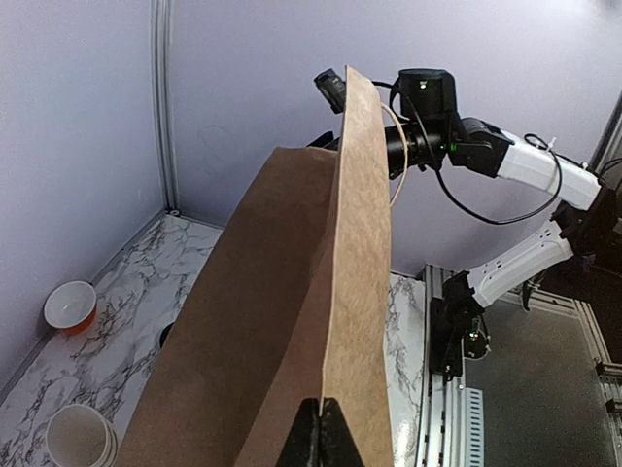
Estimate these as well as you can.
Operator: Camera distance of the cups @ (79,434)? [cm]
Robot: 28.6
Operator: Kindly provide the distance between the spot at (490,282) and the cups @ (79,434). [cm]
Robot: 66.4
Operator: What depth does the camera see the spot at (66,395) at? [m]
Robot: 0.410
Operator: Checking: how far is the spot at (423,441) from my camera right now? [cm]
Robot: 45.7
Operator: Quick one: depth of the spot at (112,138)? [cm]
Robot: 59.4
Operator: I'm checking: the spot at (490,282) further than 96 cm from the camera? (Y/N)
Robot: N
